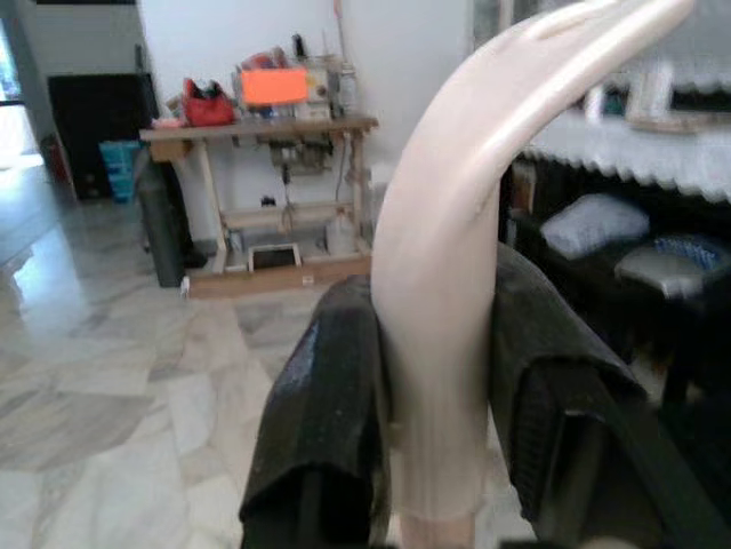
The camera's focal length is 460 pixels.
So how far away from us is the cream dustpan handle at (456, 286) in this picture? It's 0.068m away.
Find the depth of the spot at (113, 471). The spot at (113, 471) sits about 1.048m away.
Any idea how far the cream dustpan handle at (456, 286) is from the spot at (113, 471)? Estimated: 1.229m.
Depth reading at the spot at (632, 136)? 1.058m or so.
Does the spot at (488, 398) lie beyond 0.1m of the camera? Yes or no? No.
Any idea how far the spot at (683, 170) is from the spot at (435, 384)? About 1.087m apart.
